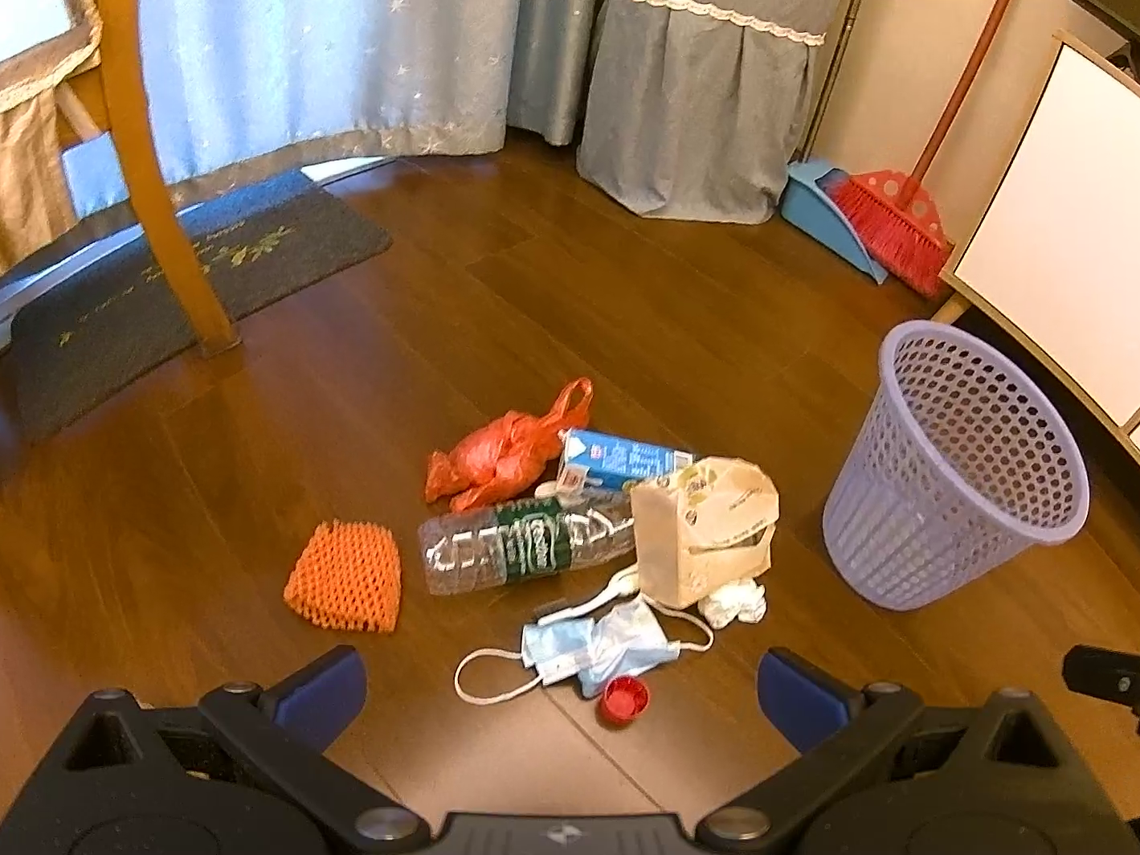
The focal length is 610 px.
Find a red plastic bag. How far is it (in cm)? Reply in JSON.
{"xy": [497, 463], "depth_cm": 52.0}
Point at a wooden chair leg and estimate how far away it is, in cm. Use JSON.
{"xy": [158, 208], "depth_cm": 45.1}
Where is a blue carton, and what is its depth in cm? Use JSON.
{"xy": [627, 460], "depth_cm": 53.0}
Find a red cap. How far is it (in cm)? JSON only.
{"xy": [624, 702], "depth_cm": 47.0}
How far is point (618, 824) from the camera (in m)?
0.062
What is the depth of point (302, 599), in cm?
44.7
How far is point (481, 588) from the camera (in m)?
0.512
